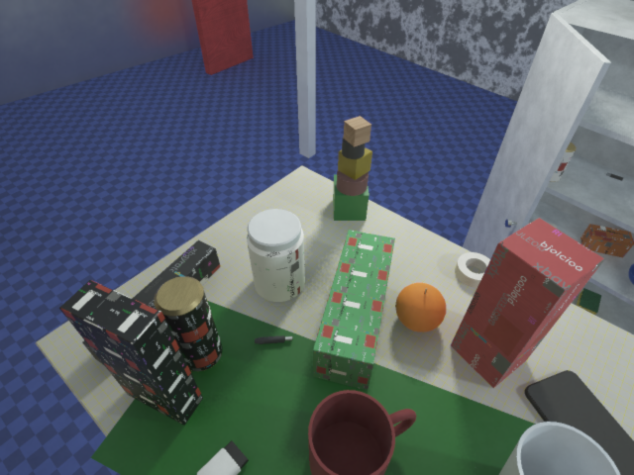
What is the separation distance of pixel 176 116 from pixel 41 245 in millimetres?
1202

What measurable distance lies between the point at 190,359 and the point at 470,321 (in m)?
0.342

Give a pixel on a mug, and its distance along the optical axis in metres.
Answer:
[354,434], 0.456 metres

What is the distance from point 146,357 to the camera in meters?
0.356

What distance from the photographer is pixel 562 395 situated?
484mm

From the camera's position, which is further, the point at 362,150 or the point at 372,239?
the point at 362,150

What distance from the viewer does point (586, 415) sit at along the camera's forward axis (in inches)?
18.41

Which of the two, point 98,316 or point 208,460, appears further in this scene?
point 208,460

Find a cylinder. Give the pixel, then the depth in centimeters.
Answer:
(352, 184), 65.5 centimeters

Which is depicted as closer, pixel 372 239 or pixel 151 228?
pixel 372 239

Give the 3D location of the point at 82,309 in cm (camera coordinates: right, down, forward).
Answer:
(-21.0, 6.4, 35.7)

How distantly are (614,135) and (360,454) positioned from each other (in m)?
1.117

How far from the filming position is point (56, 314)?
1.523m

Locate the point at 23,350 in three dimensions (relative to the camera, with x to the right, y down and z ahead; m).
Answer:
(-1.040, 0.402, 1.415)

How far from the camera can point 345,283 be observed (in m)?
0.527

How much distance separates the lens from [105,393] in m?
0.493

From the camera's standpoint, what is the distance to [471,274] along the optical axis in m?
0.603

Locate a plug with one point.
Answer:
(272,339)

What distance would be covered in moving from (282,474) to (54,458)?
111.3 cm

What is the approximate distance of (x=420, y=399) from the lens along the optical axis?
1.603 ft
